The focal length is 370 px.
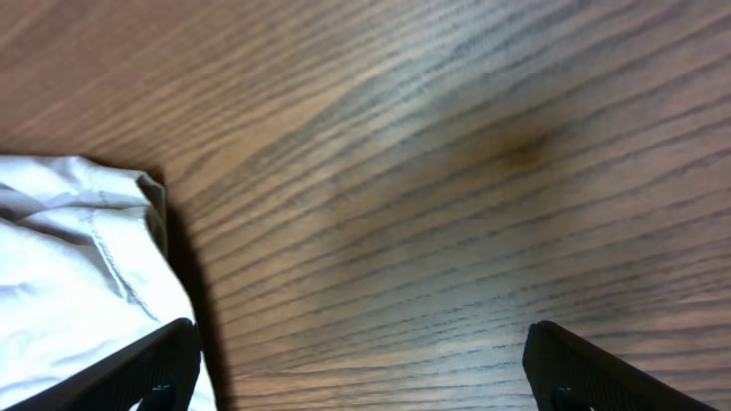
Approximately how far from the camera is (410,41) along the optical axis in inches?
5.57

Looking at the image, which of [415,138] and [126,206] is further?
[126,206]

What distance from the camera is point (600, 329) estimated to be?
148mm

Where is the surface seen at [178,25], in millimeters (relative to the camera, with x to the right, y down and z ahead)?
(-83, -81, 166)

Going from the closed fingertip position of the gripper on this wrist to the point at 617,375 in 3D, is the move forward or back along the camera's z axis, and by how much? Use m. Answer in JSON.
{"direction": "back", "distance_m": 0.031}

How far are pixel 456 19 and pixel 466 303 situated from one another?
11.4 centimetres

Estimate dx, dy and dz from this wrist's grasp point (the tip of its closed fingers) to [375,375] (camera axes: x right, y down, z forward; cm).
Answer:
(0.7, 5.0, 8.8)

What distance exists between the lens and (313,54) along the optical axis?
15.2 cm

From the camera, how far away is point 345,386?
0.620 ft

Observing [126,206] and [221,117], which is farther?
[126,206]

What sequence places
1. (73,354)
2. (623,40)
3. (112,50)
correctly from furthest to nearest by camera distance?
(73,354) > (112,50) > (623,40)

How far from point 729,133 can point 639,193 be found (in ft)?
0.10

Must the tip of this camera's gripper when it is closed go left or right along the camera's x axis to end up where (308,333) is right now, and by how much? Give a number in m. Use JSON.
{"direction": "left", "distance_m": 0.027}

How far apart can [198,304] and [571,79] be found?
0.20 metres

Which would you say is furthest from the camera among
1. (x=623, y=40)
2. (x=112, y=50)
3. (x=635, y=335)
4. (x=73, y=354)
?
(x=73, y=354)

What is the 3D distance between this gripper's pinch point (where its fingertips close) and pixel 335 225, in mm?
79

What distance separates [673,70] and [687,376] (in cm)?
11.6

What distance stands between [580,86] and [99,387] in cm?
15.7

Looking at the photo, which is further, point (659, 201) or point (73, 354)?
point (73, 354)

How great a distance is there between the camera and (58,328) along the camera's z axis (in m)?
0.23

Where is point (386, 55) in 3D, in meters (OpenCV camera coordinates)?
(0.010, -0.058, 0.145)

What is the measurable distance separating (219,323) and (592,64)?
208 millimetres

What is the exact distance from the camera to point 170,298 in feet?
0.64

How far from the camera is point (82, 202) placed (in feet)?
0.66

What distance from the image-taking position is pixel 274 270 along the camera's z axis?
0.601 ft

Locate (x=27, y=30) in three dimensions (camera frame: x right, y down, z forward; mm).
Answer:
(-171, -89, 189)

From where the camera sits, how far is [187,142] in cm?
17.9
